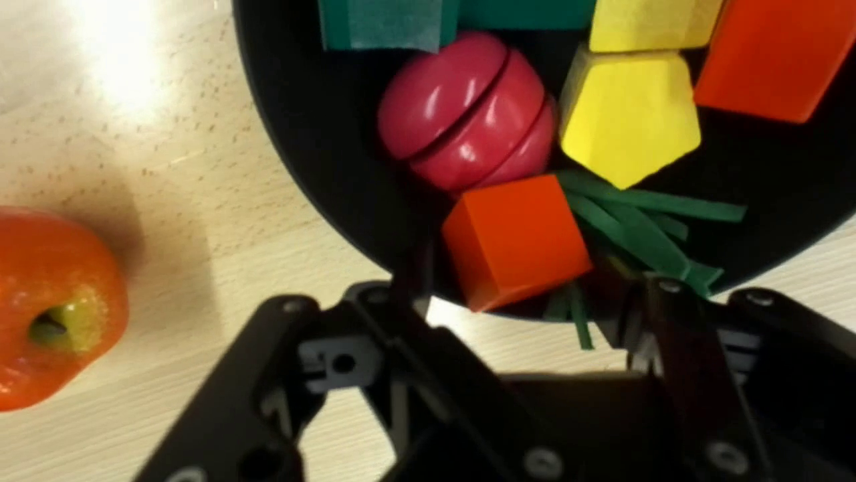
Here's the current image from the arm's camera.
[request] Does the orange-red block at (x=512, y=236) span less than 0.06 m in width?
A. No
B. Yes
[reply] B.
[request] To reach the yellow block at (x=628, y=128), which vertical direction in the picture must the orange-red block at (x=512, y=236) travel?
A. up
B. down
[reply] A.
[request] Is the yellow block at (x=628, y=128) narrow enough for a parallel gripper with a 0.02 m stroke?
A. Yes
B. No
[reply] B.
